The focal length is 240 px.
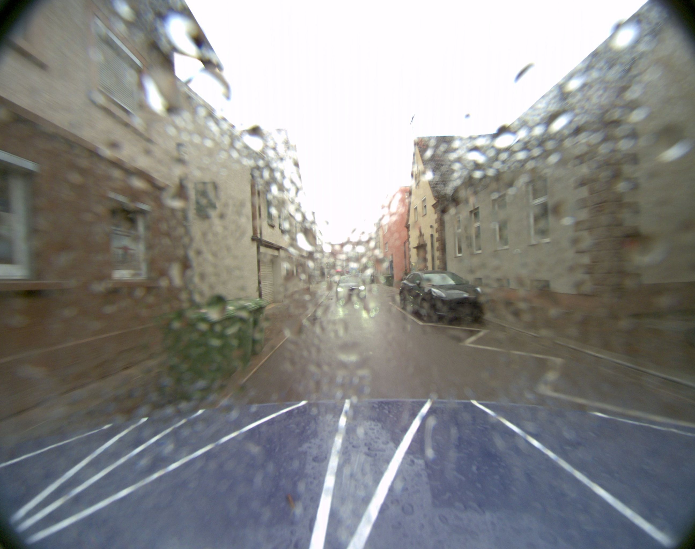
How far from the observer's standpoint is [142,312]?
4.54m

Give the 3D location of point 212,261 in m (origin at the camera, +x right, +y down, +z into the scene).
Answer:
(-5.65, -0.67, 10.11)

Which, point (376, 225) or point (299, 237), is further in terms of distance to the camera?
point (376, 225)

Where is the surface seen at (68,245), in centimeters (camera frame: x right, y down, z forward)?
(-387, -44, 337)

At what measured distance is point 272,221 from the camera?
12.5 meters

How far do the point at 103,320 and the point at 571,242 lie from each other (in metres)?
11.1

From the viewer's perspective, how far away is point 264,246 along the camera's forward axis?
435 inches

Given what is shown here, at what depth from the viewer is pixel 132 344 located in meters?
4.22

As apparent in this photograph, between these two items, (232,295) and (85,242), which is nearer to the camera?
(85,242)

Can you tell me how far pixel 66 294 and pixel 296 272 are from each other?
14389mm

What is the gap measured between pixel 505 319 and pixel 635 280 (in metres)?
4.67

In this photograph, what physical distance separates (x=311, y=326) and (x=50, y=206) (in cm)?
609

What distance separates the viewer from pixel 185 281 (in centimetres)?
531

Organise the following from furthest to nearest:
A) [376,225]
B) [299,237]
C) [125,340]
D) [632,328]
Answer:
[376,225] → [299,237] → [632,328] → [125,340]

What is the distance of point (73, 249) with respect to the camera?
11.3 feet

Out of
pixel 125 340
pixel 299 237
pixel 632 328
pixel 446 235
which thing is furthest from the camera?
pixel 299 237

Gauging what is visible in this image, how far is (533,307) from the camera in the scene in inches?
347

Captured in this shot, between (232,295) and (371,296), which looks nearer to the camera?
(232,295)

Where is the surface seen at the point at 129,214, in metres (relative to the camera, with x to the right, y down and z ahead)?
(-3.91, -1.12, 4.35)

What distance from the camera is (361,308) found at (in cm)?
1135

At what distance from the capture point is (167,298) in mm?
5189

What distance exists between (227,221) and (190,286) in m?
5.53

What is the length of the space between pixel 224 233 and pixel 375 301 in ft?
26.4
